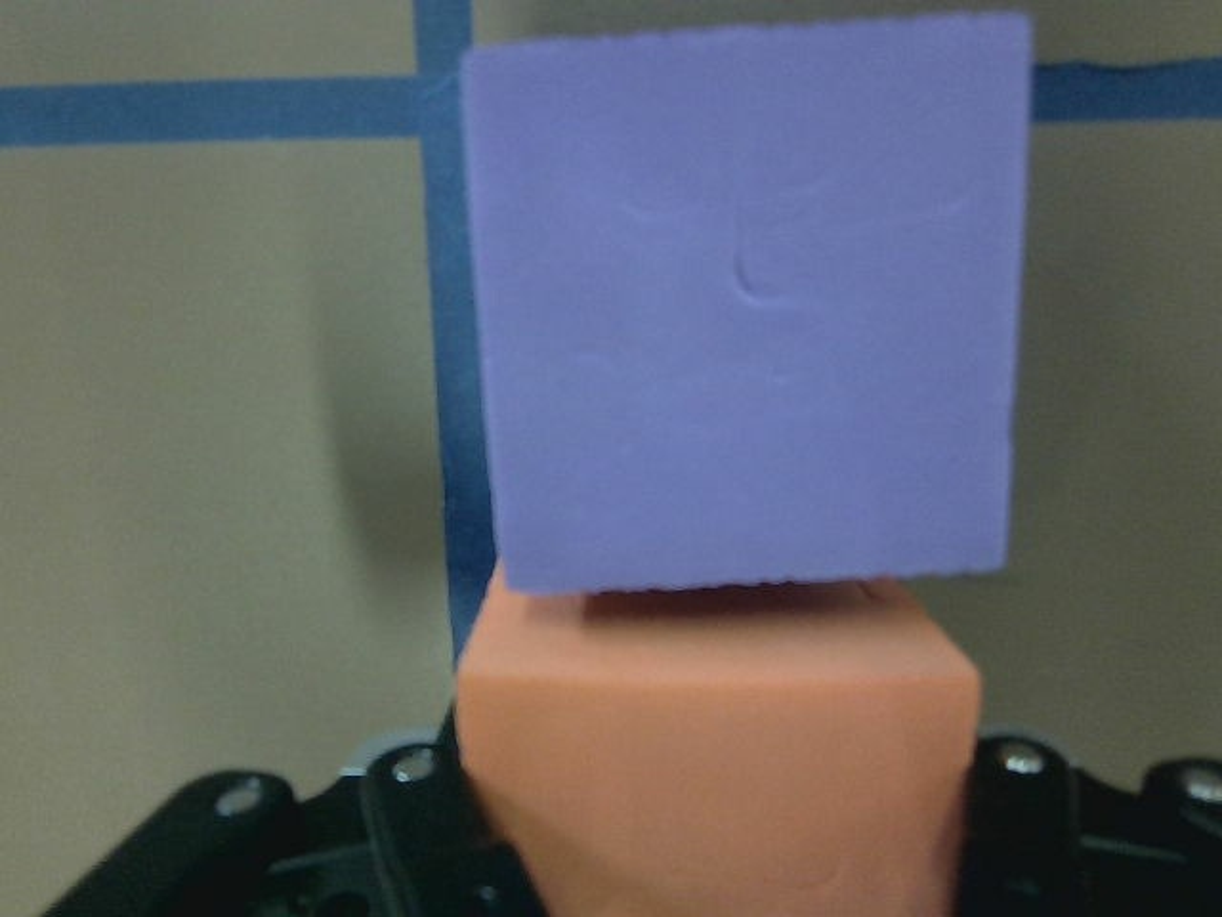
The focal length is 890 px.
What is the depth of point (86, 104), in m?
0.15
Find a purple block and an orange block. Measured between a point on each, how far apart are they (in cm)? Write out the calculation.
Purple block: pixel (749, 234), depth ≈ 8.9 cm
Orange block: pixel (711, 753), depth ≈ 10.6 cm
Offset in the image plane ≈ 5.7 cm
Depth offset = 10.6 - 8.9 = 1.7 cm
Total distance = √(offset in the image plane² + depth offset²) = √(5.7² + 1.7²) = 5.9 cm
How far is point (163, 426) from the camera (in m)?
0.17
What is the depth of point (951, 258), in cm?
8.9
